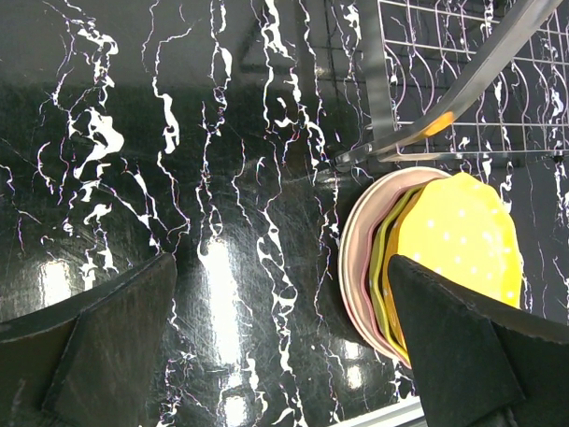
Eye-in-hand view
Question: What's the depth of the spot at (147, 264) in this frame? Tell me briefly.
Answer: The spot at (147, 264) sits about 12.9 cm away.

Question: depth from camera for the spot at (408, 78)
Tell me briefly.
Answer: About 42.4 cm from the camera.

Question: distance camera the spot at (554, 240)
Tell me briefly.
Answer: Estimated at 50.6 cm.

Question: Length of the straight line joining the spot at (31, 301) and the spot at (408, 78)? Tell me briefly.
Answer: About 43.1 cm apart.

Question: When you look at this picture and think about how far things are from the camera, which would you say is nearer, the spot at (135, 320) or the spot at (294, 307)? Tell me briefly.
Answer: The spot at (135, 320) sits closer.

